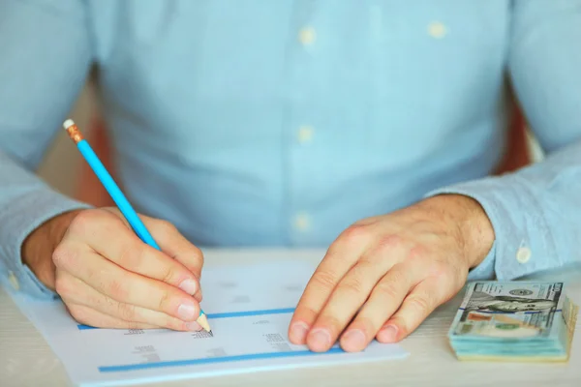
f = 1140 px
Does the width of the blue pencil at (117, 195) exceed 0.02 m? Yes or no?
No

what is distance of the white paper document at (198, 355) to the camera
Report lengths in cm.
Roughly 76.7 cm

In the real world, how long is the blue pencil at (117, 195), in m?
Roughly 0.188 m

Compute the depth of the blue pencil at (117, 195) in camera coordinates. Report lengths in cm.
Roughly 83.6 cm

